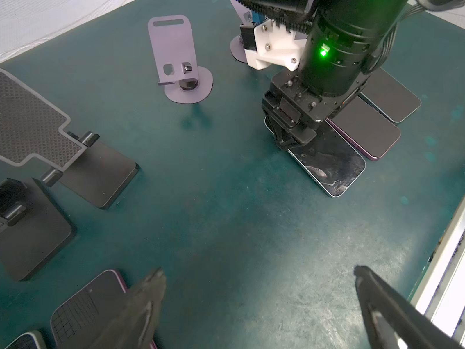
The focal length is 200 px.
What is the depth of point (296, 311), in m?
0.21
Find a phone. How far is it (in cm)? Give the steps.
Pixel: (331, 164)
Edges: (310, 177), (347, 142)
Span in pixels = sqrt((347 - 310)**2 + (177 - 142)**2) = 51 px
Physical span ~ 7.9 cm
Distance from the camera = focal length * physical span / span in pixels = 200 * 7.9 / 51 = 31.0 cm
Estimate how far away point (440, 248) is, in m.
0.24
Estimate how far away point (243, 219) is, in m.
0.26
